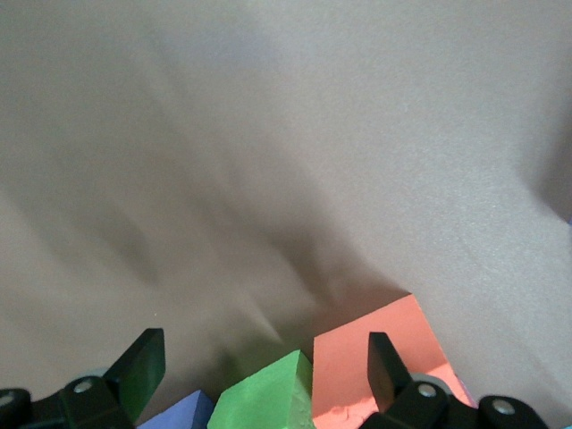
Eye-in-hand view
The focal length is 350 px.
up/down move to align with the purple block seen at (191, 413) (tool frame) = down 5.3 centimetres
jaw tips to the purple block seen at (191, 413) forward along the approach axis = 2.9 centimetres
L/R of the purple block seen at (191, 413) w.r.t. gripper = left
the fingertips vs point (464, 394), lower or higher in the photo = higher
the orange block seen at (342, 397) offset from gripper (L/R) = right 3.3 centimetres
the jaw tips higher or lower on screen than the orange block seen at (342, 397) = higher
